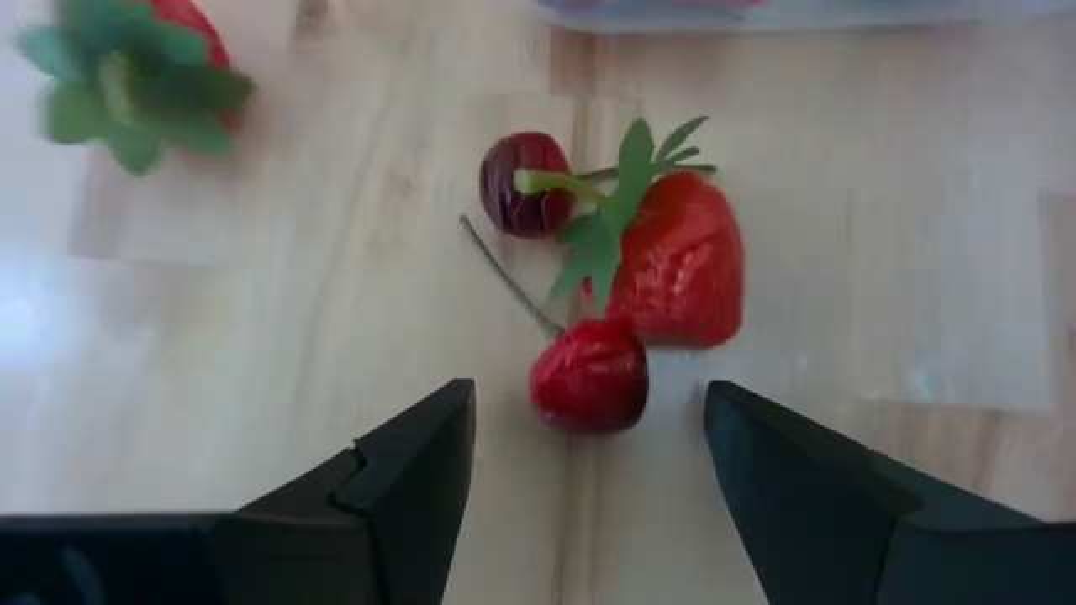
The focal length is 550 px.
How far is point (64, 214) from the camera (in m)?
0.128
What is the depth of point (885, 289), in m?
0.117
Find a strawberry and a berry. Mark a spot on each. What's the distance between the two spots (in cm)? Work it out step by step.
Strawberry: pixel (676, 257), depth ≈ 9.4 cm
Berry: pixel (589, 373), depth ≈ 10.0 cm
Difference in the image plane ≈ 2.5 cm
Depth difference = 10.0 − 9.4 = 0.6 cm
Total distance = √(difference in the image plane² + depth difference²) = √(2.5² + 0.6²) = 2.6 cm
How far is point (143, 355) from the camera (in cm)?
12.1
